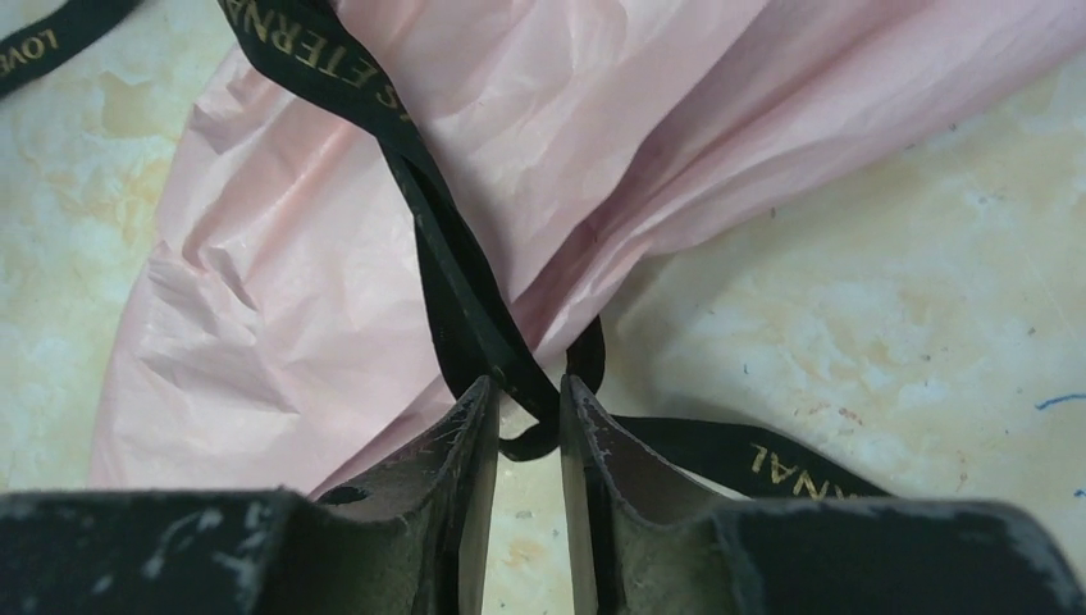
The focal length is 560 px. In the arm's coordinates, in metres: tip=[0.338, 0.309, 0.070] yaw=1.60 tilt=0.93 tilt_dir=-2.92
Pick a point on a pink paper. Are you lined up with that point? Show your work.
Pink paper: at (632, 121)
Spot straight below the gripper: (529, 387)
Offset right in the image ≈ 0.028 m
Offset up in the image ≈ 0.067 m
Image right, in the arm's axes = (cos(yaw), sin(yaw)) = (cos(1.60), sin(1.60)) = (-0.029, 1.000)
Image up, in the arm's axes = (-sin(yaw), cos(yaw)) = (-1.000, -0.029)
Move = offset right × image right + offset up × image up = 0.028 × (-0.029, 1.000) + 0.067 × (-1.000, -0.029) = (-0.068, 0.026) m
Goal = tip + move = (0.338, 0.309) + (-0.068, 0.026) = (0.270, 0.335) m
Length of the move = √((-0.068)² + 0.026²) = 0.073 m
Lined up (within 0.02 m)? 0.073 ≥ 0.02, so no
